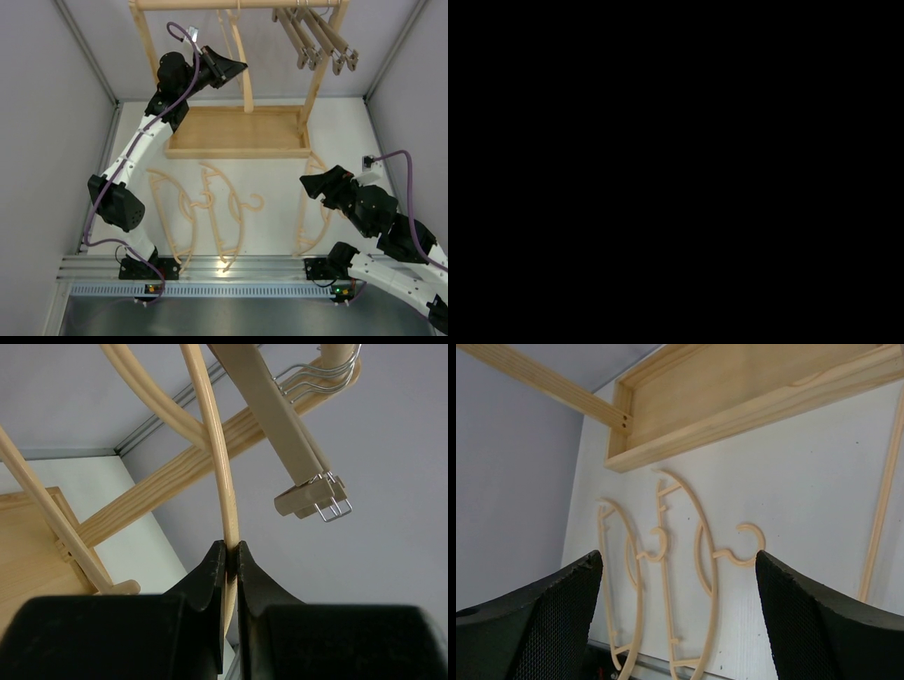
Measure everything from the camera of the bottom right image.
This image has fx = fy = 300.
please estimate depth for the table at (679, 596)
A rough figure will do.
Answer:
roughly 51 centimeters
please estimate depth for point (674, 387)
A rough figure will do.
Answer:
roughly 65 centimeters
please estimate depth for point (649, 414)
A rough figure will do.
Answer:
roughly 69 centimeters
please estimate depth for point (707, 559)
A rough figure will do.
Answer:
roughly 48 centimeters
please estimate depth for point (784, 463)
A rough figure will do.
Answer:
roughly 43 centimeters
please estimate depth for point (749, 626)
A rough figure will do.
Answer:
roughly 41 centimeters
